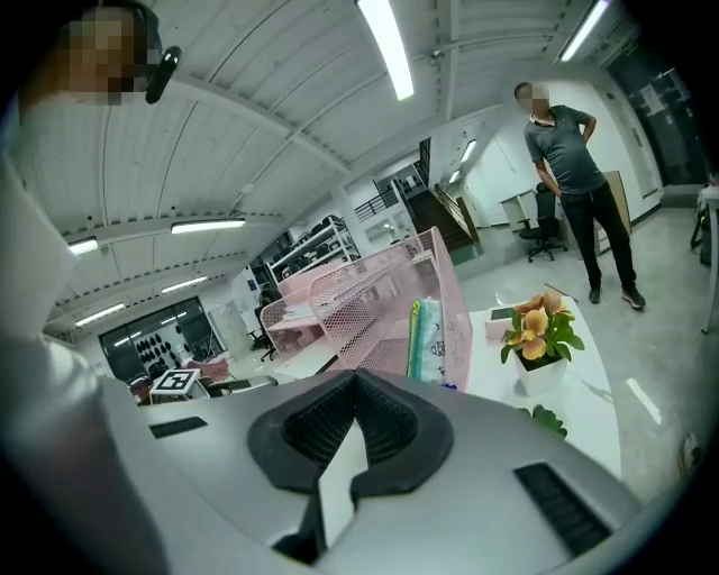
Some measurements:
How far back is the surface at (215, 256) relative to the organizer at (370, 297), as seen by the camera? Reply in plain English. -> by 3.40 m
Distance, the surface at (261, 176) to the surface at (487, 274)? Reply in plain English. -> approx 3.93 m
Can you estimate how far the surface at (437, 358) is from the organizer at (370, 297)? Reply in plain English. -> ~0.15 m
Which one is closer up, the surface at (417, 134) or the surface at (375, 365)? Reply in plain English. -> I'd say the surface at (375, 365).
Depth reading at the surface at (487, 274)? Reply in plain English. -> Close to 2.45 m.
From where this photo was taken, how far away is the surface at (437, 358)? Reply in plain English. -> Approximately 0.24 m.
